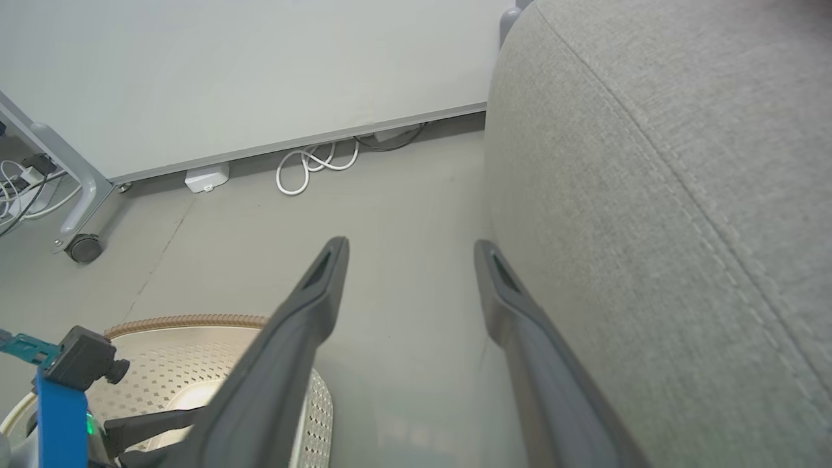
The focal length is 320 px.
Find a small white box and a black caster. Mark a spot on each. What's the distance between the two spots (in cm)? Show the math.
Small white box: at (207, 177), depth ≈ 74.7 cm
Black caster: at (83, 247), depth ≈ 64.9 cm
Difference in the image plane ≈ 27.0 cm
Depth difference = 74.7 − 64.9 = 9.8 cm
Total distance = √(difference in the image plane² + depth difference²) = √(27.0² + 9.8²) = 28.7 cm
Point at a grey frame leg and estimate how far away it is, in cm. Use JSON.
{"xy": [81, 208], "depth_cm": 66.8}
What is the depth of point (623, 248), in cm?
13.4
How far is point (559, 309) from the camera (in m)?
0.180
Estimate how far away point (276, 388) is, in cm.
6.1
